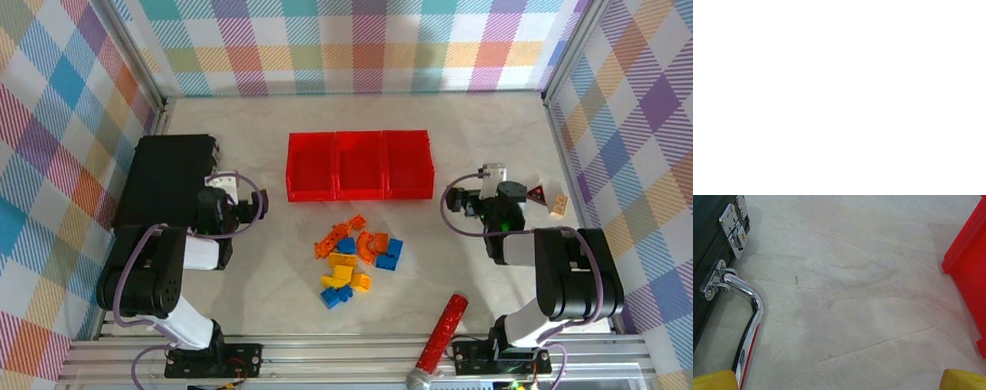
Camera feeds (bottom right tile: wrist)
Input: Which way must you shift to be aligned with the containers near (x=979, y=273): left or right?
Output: Right.
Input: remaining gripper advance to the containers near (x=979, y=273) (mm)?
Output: 97mm.
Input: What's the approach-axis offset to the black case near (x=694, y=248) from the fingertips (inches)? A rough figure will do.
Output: 2in.
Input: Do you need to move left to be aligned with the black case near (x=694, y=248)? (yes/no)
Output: Yes.
